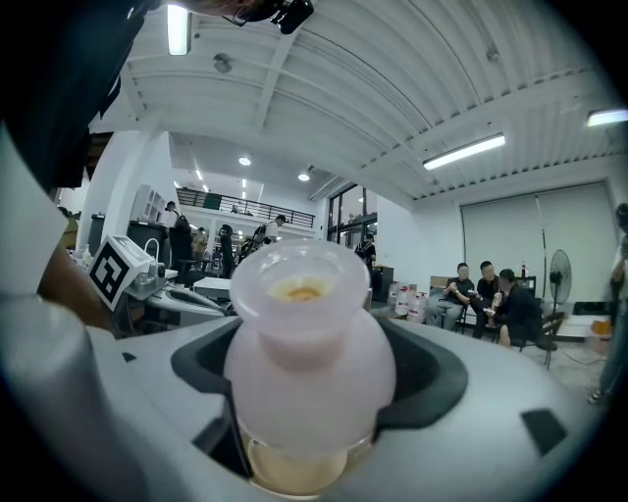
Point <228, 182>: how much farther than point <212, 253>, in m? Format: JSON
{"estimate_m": 1.41}
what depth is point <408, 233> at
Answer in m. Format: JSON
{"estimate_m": 3.52}
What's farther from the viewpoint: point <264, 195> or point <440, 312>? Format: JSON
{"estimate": "point <264, 195>"}
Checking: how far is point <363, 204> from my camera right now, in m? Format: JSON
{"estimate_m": 5.75}
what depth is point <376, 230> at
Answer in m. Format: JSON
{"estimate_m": 5.00}
